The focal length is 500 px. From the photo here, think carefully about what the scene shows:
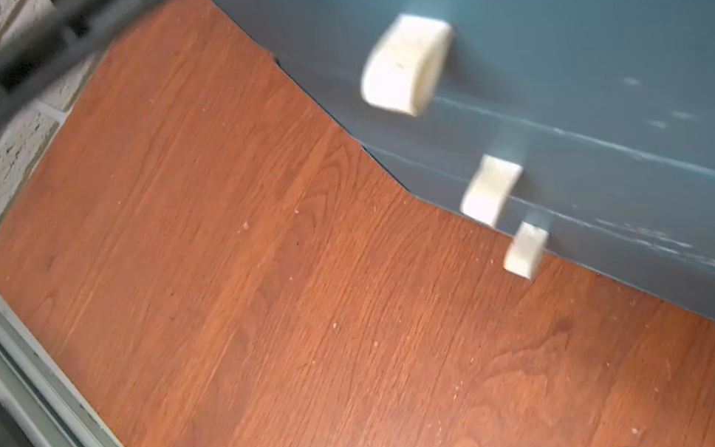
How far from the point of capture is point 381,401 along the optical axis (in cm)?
28.7

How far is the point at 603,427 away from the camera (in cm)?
22.5

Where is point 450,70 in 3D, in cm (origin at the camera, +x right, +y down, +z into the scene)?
(2.1, -3.2, 10.8)

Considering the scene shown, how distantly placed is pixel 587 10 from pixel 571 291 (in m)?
0.205

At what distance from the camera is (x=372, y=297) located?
0.310m

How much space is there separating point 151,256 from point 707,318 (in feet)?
1.258

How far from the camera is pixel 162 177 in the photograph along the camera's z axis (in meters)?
0.443

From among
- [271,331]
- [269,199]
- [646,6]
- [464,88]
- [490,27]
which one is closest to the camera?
[646,6]

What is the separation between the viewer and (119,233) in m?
0.447

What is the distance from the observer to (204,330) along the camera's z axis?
1.211 feet

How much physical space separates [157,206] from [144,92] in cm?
12.3

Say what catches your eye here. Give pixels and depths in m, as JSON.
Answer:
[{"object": "white handle", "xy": [406, 66], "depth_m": 0.090}]

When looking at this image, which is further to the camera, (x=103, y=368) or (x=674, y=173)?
(x=103, y=368)

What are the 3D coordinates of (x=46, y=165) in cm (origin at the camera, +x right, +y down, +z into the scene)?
(-30.4, -5.5, 53.2)

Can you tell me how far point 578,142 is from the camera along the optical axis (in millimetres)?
110

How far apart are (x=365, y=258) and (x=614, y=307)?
149mm

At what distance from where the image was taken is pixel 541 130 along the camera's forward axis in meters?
0.112

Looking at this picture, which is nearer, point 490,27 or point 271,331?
point 490,27
